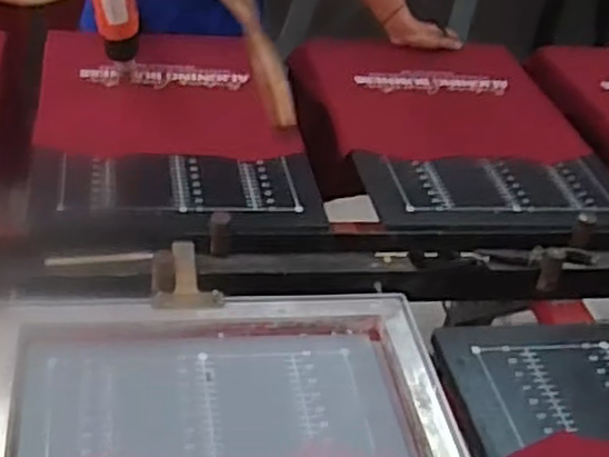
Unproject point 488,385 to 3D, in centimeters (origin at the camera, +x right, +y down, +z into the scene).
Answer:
(19.5, 17.1, 84.0)

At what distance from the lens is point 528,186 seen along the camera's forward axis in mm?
1159

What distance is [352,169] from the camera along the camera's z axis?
3.918 ft

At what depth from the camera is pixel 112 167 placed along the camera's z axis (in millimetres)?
1088

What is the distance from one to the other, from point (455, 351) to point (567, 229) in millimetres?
240

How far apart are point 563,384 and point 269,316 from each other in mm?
330

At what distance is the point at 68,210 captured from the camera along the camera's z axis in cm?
98.9

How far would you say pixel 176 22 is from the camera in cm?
139.8

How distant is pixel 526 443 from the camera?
78.0 cm

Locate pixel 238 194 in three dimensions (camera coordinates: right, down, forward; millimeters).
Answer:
(-92, -43, 1064)

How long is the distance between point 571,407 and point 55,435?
534mm

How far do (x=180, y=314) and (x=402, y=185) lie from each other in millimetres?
439

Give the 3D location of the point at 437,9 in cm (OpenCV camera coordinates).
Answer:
(38.7, -64.3, 247.6)

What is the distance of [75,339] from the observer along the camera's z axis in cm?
80.3

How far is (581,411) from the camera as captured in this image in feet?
2.791

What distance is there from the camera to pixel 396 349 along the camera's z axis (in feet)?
2.759
